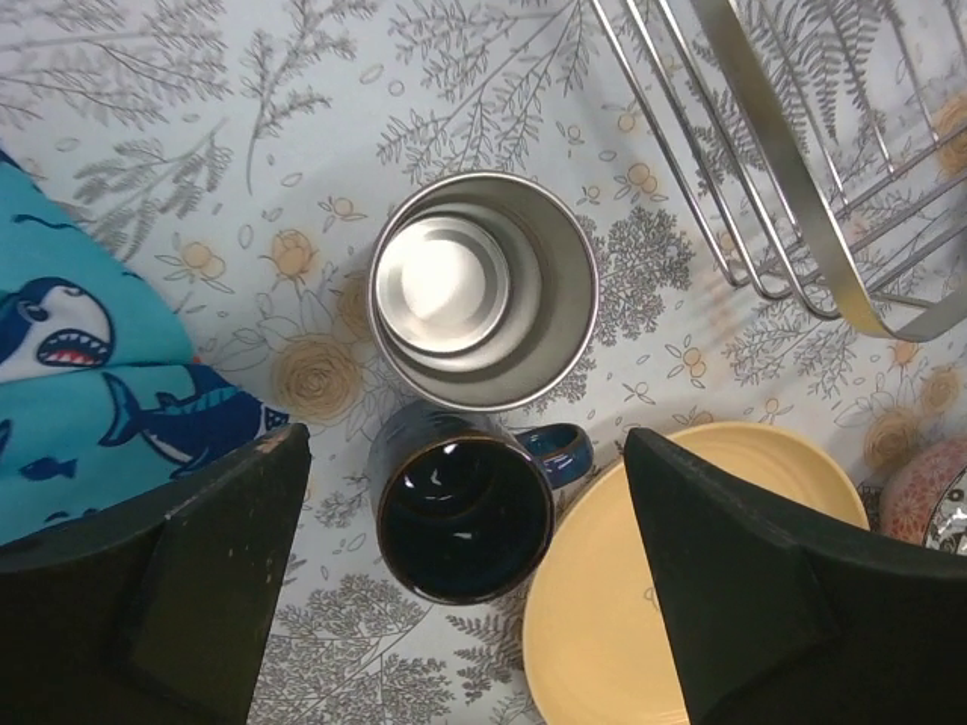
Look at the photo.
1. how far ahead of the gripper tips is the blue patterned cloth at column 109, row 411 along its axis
That'd be 3.5 centimetres.
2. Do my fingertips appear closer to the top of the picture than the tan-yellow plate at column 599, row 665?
Yes.
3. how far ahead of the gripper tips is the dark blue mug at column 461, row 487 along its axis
That'd be 4.5 centimetres.
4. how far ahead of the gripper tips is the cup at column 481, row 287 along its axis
That'd be 12.2 centimetres.
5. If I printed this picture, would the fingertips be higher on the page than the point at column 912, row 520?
Yes.
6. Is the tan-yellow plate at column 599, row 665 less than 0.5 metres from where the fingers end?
Yes
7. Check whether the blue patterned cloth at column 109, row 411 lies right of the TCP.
No
